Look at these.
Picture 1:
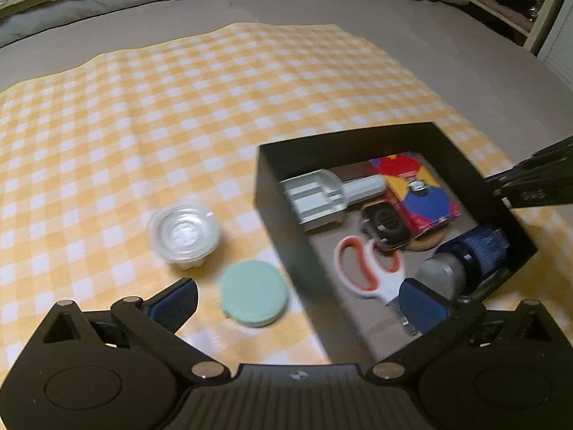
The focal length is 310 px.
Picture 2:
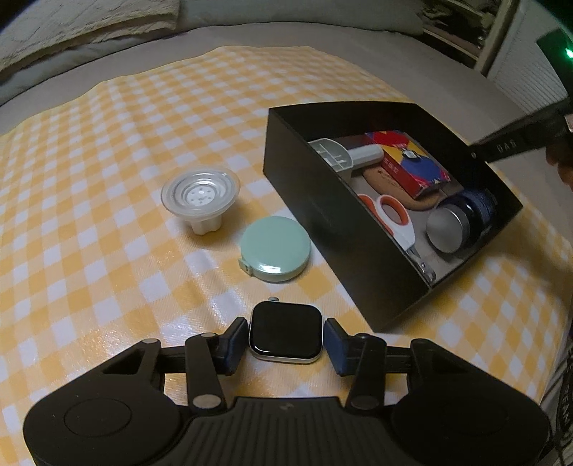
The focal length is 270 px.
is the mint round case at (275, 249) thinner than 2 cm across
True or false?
False.
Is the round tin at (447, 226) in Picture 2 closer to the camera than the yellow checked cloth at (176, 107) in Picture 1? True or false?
True.
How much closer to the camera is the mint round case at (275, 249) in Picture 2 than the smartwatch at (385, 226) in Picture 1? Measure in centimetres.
7.4 cm.
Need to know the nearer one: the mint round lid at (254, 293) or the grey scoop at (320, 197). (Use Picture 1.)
The mint round lid.
